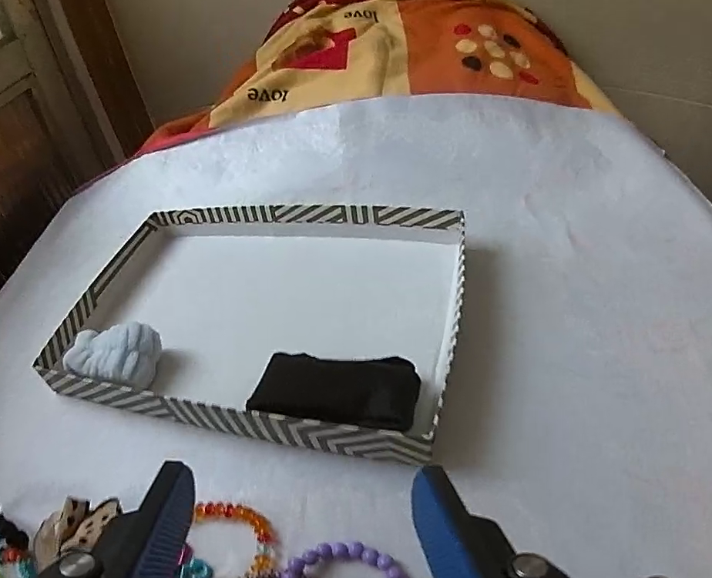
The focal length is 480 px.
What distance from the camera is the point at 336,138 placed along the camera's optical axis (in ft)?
1.70

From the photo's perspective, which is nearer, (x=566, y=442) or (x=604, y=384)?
(x=566, y=442)

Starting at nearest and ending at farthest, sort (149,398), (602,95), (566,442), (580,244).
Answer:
1. (566,442)
2. (149,398)
3. (580,244)
4. (602,95)

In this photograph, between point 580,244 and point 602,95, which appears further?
point 602,95

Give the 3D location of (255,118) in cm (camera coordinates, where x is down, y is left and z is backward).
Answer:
(-21.9, 12.2, -56.5)

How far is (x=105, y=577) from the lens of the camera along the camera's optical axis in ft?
0.20

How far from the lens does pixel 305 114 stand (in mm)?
549

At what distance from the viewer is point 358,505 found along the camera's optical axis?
0.844 feet

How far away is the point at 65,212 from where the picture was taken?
59.6 cm

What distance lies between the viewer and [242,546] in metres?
0.24

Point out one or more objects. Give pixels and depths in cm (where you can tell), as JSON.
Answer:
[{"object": "pale blue scrunchie", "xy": [119, 353], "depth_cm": 32.5}, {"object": "striped tray", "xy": [242, 422], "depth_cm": 28.2}, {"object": "orange bead bracelet", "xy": [236, 514]}]

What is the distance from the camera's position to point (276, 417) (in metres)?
0.27

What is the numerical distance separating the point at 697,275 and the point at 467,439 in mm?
298

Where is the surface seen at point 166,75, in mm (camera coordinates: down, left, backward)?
(-451, 369, -841)

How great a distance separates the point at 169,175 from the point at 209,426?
0.37 m

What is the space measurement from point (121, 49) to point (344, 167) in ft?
2.14

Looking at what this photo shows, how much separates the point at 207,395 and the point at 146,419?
0.05 m

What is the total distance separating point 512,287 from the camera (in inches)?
15.08
